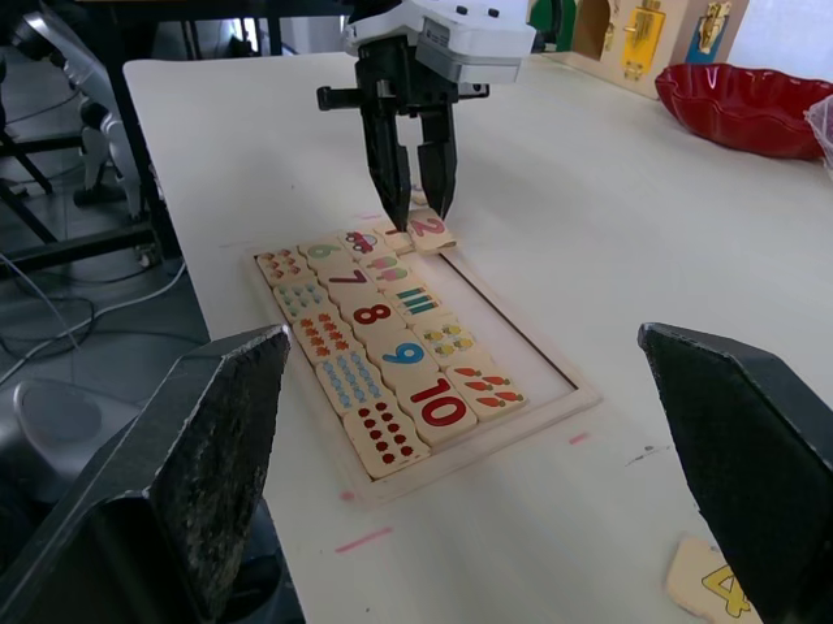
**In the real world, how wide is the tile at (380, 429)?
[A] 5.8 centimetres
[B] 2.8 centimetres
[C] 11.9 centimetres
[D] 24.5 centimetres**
B

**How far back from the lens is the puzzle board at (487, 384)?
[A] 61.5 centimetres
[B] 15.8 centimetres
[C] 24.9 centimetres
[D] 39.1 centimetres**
C

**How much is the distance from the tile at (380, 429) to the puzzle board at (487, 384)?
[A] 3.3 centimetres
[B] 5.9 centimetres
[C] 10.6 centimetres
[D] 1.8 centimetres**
B

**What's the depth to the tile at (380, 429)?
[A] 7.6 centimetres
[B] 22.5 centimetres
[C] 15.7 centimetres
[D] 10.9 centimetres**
B

